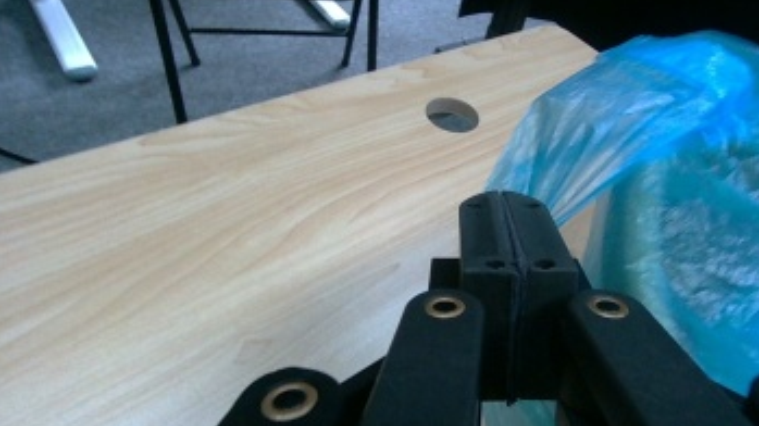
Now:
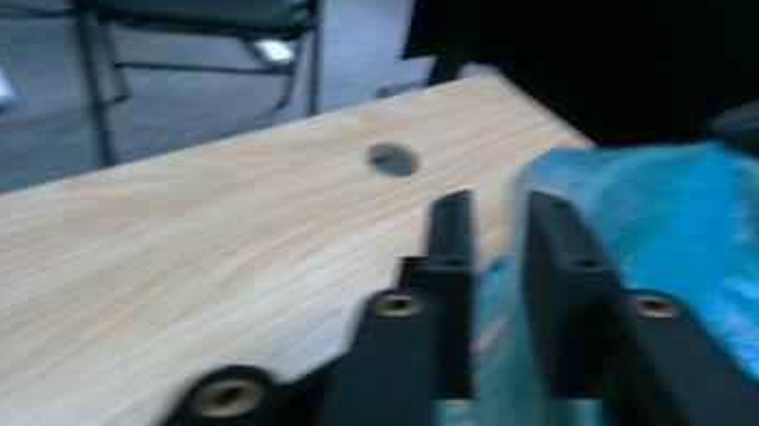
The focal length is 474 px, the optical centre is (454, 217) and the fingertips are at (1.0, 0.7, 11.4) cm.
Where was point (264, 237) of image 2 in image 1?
[326, 192]
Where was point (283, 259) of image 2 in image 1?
[345, 213]
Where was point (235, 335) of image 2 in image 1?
[302, 286]
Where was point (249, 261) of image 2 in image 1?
[312, 215]
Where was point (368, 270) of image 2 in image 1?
[427, 226]
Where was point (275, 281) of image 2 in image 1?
[337, 234]
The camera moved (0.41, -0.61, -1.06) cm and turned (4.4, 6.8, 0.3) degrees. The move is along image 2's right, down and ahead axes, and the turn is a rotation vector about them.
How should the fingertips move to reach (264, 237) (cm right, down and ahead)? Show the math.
Match in image 1: (326, 192)
Lens distortion: small
With the camera's turn undone = (326, 192) rotated by (-4.4, -6.8, -0.3) degrees = (263, 229)
Disparity in y = 229 - 237 = -8 px, too small to triangulate
Estimated depth ≈ 34.0 cm
Right of the camera = (x - centre x) × depth / focal length = (264 - 454) × 34.0 / 474 = -13.6 cm
Down from the camera = (y - centre y) × depth / focal length = (237 - 217) × 34.0 / 474 = 1.4 cm
From the fingertips = (right, down, depth) - fingertips = (-13.6, 1.4, 34.0) - (1.0, 0.7, 11.4) = (-14.6, 0.7, 22.6) cm
Between the fingers? no
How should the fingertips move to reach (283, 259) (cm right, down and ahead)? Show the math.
Match in image 1: (345, 213)
Lens distortion: small
With the camera's turn undone = (345, 213) rotated by (-4.4, -6.8, -0.3) degrees = (284, 251)
Disparity in y = 251 - 259 = -8 px, too small to triangulate
Estimated depth ≈ 33.2 cm
Right of the camera = (x - centre x) × depth / focal length = (283 - 454) × 33.2 / 474 = -12.0 cm
Down from the camera = (y - centre y) × depth / focal length = (259 - 217) × 33.2 / 474 = 2.9 cm
From the fingertips = (right, down, depth) - fingertips = (-12.0, 2.9, 33.2) - (1.0, 0.7, 11.4) = (-13.0, 2.2, 21.8) cm
Between the fingers? no
